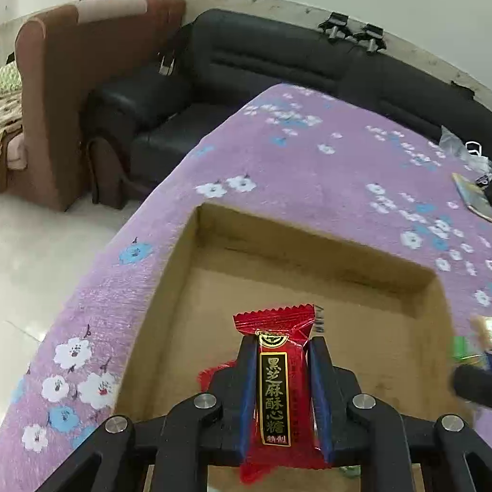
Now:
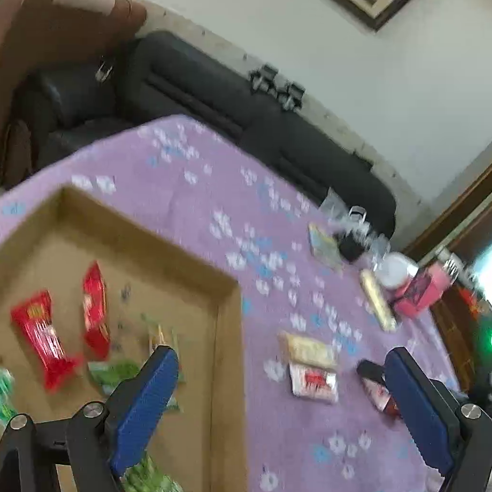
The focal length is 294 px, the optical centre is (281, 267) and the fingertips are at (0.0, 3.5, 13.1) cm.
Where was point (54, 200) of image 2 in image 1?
[192, 225]
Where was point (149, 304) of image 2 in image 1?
[344, 324]
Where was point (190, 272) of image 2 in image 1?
[375, 270]
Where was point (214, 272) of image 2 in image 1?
[405, 263]
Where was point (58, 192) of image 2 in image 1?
[193, 214]
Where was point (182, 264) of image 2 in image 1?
[366, 264]
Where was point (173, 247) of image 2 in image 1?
[350, 245]
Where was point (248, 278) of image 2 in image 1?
[428, 257]
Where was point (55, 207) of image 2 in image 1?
[194, 231]
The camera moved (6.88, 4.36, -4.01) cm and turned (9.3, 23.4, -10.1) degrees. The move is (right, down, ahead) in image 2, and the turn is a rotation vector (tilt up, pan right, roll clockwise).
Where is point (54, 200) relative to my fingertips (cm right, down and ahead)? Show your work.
In image 1: (192, 225)
Lens distortion: too large to triangulate
Estimated depth ≈ 19.6 cm
Right of the camera ≈ -19.9 cm
Down from the camera ≈ -5.9 cm
From the fingertips = (right, down, depth) - fingertips = (-19.9, -5.9, 19.6) - (0.0, 3.5, 13.1) = (-19.9, -9.4, 6.5) cm
Between the fingers? no
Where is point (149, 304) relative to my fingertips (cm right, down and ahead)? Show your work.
In image 1: (344, 324)
Lens distortion: large, but it has little effect on this depth
With the camera's turn undone = (344, 324) rotated by (-9.3, -23.4, 10.1) degrees = (207, 376)
Parallax in y = 376 - 304 = 72 px
Pixels from centre = 376 - 267 = 109 px
Depth = (focal length * move down - pixels from centre * move ahead) / parallax = (294 * 4.36 - 109 * (-4.01)) / 72 = (1281.84 - (-437.09)) / 72 = 1718.93 / 72 = 23.9 cm
Right of the camera ≈ -11.6 cm
Down from the camera ≈ 3.2 cm
From the fingertips = (right, down, depth) - fingertips = (-11.6, 3.2, 23.9) - (0.0, 3.5, 13.1) = (-11.6, -0.3, 10.8) cm
Between the fingers? no
